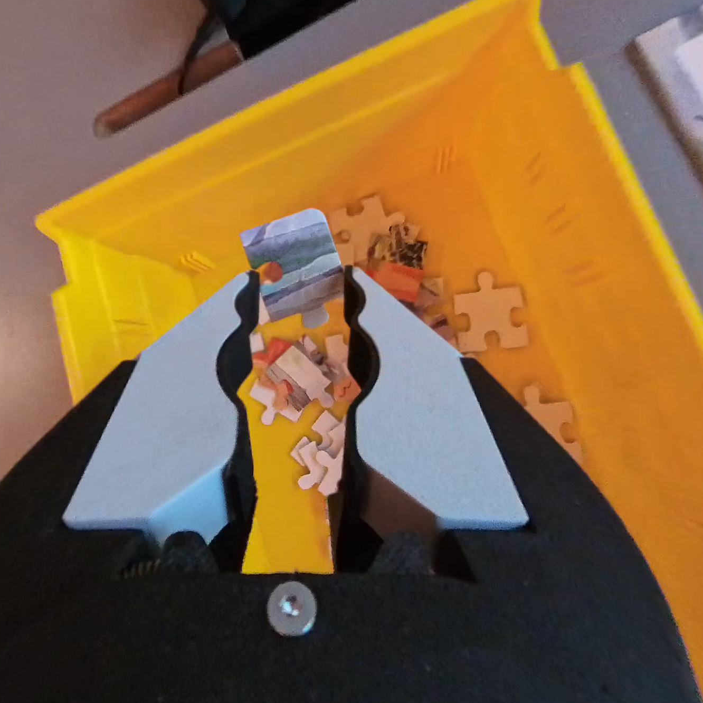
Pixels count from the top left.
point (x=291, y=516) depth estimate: 25 cm
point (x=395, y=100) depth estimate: 17 cm
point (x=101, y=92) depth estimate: 27 cm
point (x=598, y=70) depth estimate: 23 cm
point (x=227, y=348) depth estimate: 10 cm
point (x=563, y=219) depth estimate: 17 cm
